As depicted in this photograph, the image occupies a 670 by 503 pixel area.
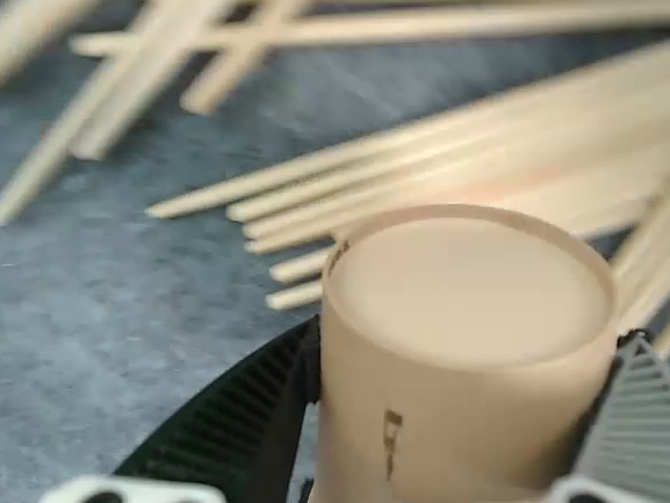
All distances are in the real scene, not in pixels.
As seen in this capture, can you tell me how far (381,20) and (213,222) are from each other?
8.3cm

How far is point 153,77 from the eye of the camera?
0.484 ft

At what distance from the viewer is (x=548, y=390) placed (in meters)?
0.089

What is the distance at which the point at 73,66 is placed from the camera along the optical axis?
0.516ft

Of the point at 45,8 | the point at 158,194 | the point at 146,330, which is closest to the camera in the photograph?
the point at 45,8

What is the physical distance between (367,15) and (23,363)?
18.8cm

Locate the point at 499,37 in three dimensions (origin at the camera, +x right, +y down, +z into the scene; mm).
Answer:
(45, -59, 145)

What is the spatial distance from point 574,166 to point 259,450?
12.6 cm

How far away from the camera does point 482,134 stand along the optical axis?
0.510ft

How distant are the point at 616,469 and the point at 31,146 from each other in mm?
180

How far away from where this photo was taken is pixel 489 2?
0.458 ft

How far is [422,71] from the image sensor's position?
0.496 ft

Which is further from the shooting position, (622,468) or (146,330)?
(146,330)

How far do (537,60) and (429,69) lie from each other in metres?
0.030

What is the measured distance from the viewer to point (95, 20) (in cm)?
15.0

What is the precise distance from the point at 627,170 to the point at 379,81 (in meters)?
0.081

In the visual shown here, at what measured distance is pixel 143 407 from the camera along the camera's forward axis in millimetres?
220

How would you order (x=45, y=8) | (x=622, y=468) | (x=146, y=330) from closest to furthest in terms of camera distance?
(x=622, y=468) → (x=45, y=8) → (x=146, y=330)

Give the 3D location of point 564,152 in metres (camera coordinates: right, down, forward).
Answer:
(0.069, -0.030, 0.158)

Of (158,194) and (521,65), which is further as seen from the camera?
(158,194)

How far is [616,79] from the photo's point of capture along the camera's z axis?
0.147 meters

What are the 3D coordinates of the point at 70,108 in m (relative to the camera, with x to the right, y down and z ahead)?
(-0.082, -0.044, 0.164)

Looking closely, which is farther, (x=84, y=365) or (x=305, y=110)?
(x=84, y=365)
